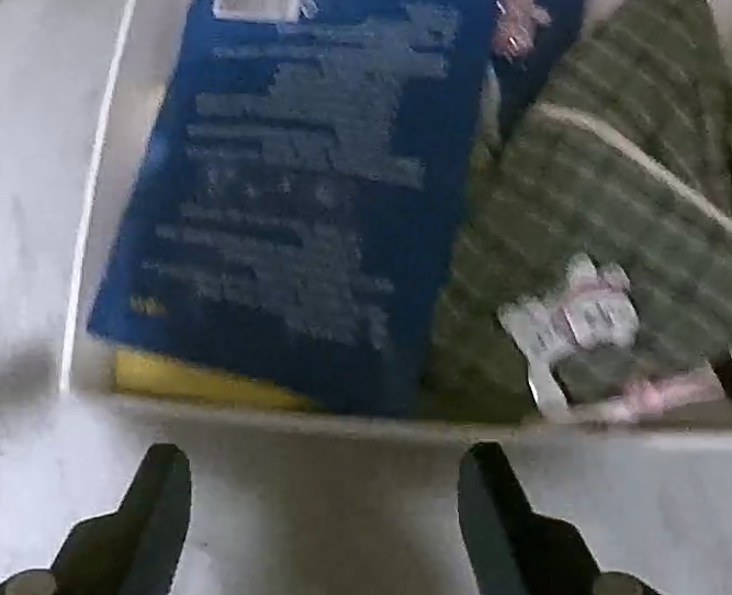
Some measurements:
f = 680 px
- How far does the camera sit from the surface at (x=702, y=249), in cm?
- approx. 13.0 cm
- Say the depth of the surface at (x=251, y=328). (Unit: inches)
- approx. 6.7 in
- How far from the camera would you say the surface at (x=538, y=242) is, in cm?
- approx. 14.4 cm
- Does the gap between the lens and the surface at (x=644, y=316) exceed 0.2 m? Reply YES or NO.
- NO
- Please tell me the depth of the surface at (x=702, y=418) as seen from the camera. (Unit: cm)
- approx. 13.3 cm
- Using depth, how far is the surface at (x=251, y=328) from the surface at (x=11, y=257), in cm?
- approx. 13.1 cm
